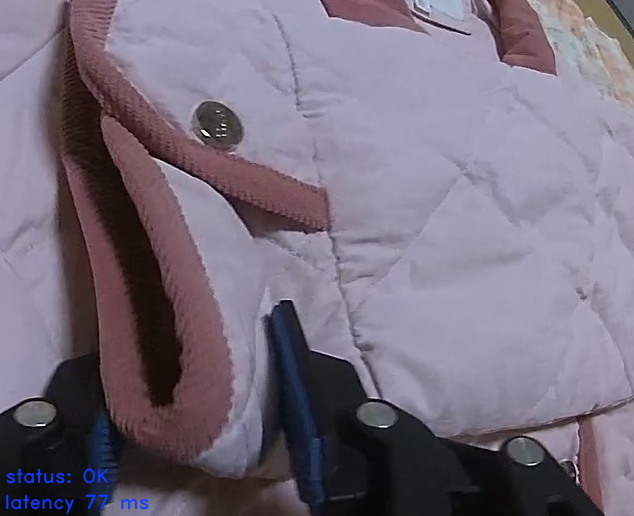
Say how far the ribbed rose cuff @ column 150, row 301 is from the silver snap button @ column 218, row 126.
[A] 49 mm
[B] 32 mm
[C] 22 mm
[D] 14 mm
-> A
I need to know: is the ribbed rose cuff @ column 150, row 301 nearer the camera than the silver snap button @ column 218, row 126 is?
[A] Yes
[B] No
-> A
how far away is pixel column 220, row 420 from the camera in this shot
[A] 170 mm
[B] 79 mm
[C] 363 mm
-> B
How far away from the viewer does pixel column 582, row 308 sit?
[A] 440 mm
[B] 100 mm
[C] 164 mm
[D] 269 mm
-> C
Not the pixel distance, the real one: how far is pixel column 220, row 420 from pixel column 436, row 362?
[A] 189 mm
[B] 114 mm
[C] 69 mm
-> C
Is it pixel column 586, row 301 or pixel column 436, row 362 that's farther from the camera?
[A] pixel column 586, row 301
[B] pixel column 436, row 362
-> A
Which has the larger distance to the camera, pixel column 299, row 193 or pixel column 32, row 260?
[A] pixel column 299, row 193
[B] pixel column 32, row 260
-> A
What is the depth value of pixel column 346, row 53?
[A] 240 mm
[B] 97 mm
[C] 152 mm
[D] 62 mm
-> C
